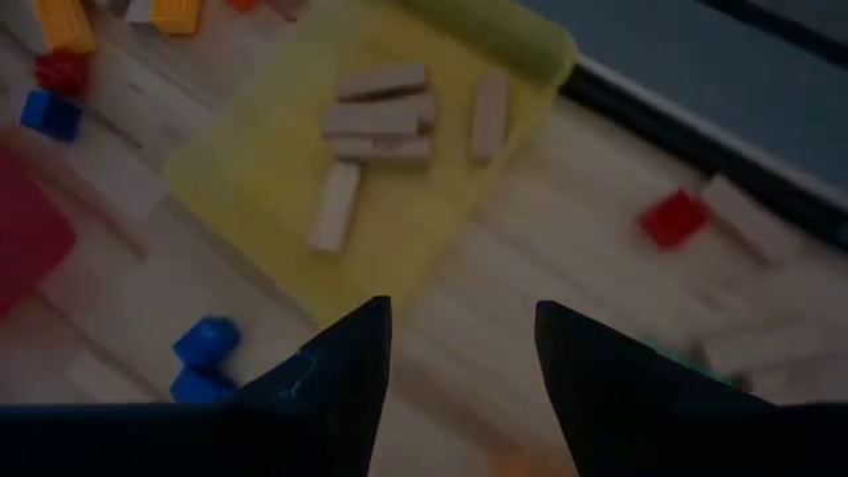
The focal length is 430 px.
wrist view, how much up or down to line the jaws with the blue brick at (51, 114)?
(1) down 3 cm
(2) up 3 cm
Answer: 2
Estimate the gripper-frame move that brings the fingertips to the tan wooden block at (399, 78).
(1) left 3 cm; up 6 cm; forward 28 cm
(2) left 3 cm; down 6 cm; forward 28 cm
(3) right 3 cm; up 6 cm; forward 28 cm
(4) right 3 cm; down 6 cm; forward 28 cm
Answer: 1
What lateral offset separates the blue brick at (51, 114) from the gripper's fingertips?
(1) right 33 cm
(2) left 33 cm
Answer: 2
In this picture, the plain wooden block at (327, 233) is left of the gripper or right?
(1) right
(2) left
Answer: 2
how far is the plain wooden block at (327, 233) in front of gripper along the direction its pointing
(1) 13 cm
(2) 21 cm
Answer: 2
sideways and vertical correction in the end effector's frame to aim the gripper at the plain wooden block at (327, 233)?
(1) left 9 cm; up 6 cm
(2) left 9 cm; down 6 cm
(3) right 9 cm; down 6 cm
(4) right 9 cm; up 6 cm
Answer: 2
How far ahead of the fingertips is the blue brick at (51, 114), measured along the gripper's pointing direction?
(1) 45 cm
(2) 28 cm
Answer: 2
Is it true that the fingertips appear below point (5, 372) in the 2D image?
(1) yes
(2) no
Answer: 2
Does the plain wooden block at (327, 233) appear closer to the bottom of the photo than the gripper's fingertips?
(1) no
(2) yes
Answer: 1
